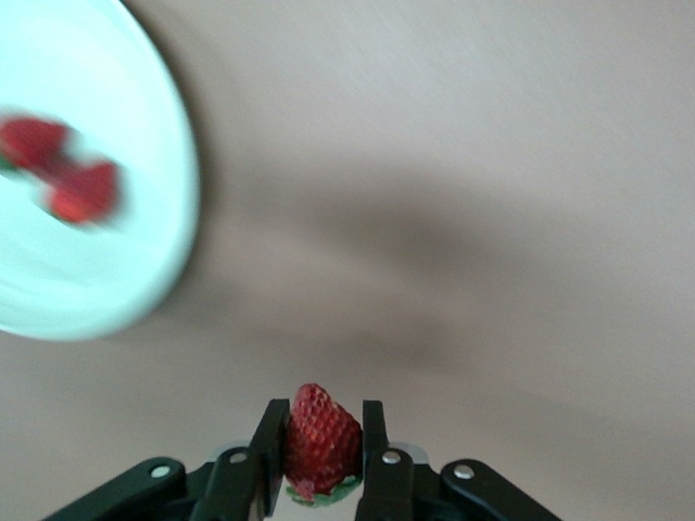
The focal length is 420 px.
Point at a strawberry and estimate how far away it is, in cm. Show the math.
Position in the image: (317, 440)
Edge pixels: (323, 388), (323, 494)
Size in the image = 494 - 388 = 106 px
Real size ≈ 3.4 cm
Depth = focal length × real size / size in the image = 420 × 3.4 / 106 = 13.5 cm
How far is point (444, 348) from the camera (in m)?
0.235
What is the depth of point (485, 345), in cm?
23.1
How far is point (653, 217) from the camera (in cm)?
20.0
